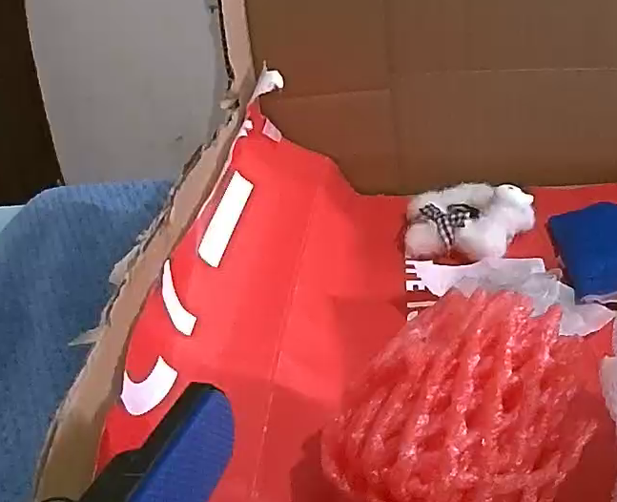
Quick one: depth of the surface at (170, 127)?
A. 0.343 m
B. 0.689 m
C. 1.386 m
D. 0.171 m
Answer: C. 1.386 m
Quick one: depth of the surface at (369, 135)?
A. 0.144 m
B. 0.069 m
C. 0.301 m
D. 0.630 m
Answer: C. 0.301 m
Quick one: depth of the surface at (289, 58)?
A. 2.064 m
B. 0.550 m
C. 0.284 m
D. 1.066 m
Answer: C. 0.284 m
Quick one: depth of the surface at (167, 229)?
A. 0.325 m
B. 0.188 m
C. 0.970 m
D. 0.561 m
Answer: B. 0.188 m
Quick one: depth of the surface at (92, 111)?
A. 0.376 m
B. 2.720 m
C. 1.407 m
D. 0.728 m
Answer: C. 1.407 m
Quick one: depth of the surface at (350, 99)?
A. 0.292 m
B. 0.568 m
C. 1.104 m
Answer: A. 0.292 m
